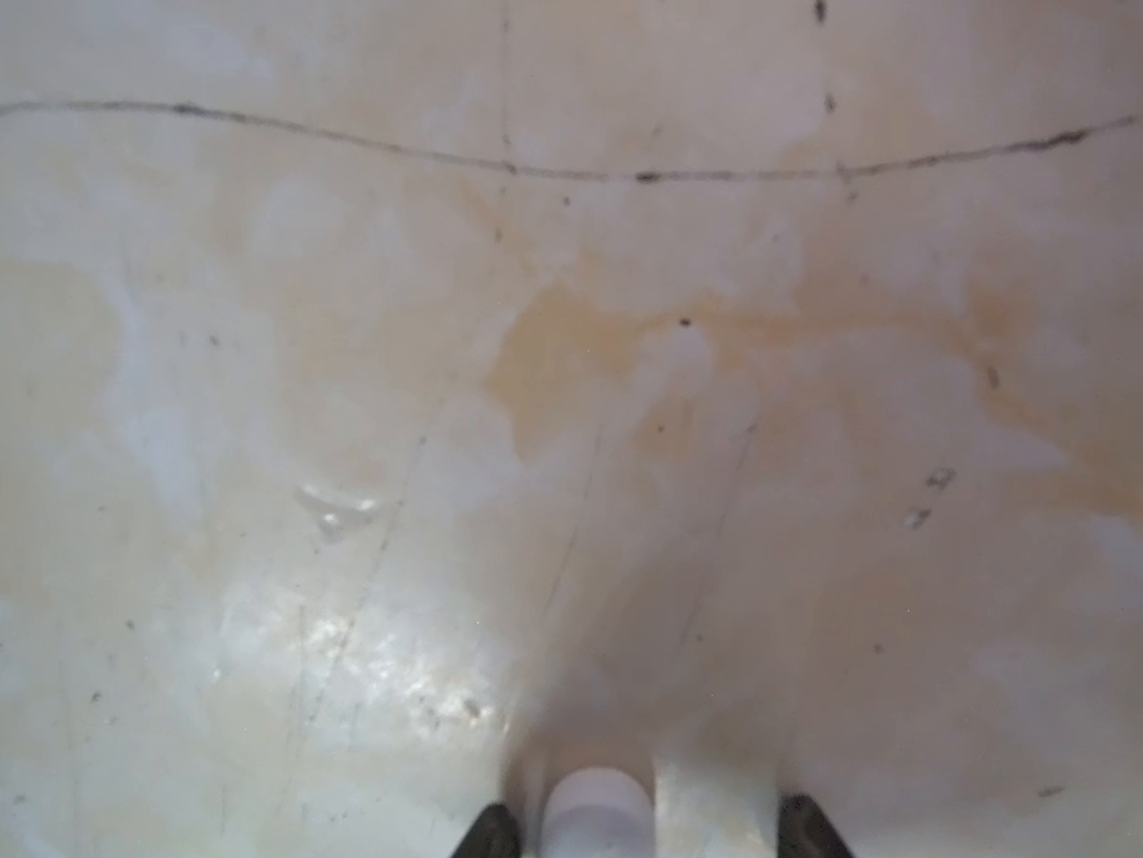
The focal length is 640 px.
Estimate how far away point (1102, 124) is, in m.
0.072
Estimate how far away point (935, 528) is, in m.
0.084
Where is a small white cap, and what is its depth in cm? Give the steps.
Position in the image: (594, 856)
Edges: (538, 843), (654, 856)
Size in pixels = sqrt((654 - 538)^2 + (856 - 843)^2) = 117 px
Physical size ≈ 1.6 cm
Depth = focal length * physical size / size in pixels = 640 * 1.6 / 117 = 8.8 cm
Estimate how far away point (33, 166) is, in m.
0.075
